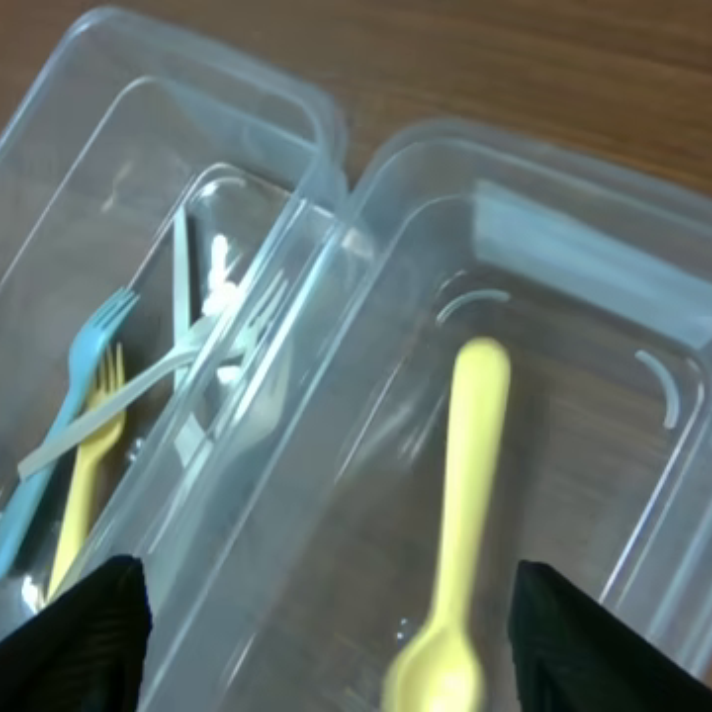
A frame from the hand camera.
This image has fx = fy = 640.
Prompt: What's the forward offset of the yellow fork from the fingertips along the tool axis?
Response: The along-axis distance from the fingertips to the yellow fork works out to 20.8 centimetres.

Prompt: How far to the left or right of where the gripper is pointing is the yellow fork?
Response: The TCP must translate sideways to align with the yellow fork, by 11.0 centimetres left.

